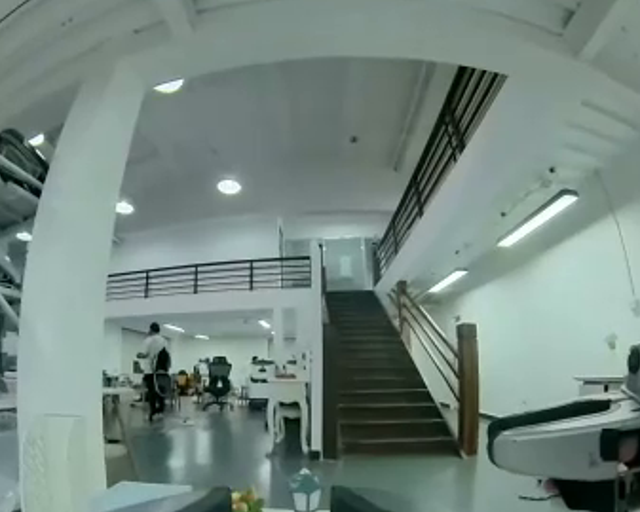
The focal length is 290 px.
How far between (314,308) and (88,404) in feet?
7.44

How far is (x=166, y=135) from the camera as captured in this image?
18.309ft

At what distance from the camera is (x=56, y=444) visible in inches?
10.34

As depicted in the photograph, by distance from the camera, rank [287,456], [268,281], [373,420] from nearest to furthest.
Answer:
[287,456] → [373,420] → [268,281]

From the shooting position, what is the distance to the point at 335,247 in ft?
24.72

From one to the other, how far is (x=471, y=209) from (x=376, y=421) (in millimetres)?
2613

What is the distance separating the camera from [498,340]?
4068 mm

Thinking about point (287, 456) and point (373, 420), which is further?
point (373, 420)

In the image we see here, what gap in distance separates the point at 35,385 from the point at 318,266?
295.4cm

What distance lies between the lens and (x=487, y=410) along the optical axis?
12.906 ft

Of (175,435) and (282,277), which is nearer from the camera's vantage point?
(175,435)

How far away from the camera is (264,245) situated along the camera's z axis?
290.43 inches

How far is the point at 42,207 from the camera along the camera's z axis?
2.893ft

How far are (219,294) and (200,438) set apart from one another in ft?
13.99

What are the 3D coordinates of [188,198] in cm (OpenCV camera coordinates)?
(-334.6, -165.3, 729.2)

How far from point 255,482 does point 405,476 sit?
1.22m

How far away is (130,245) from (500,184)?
8.43m

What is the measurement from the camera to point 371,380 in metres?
3.53

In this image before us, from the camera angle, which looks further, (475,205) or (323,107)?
(323,107)

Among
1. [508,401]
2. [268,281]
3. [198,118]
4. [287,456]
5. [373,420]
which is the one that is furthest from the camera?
[268,281]

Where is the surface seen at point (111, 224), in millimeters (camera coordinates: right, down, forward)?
(-880, -187, 1086)

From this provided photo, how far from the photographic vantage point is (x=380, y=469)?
199.2cm

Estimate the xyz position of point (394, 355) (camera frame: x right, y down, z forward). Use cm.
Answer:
(113.8, 143.3, 409.2)
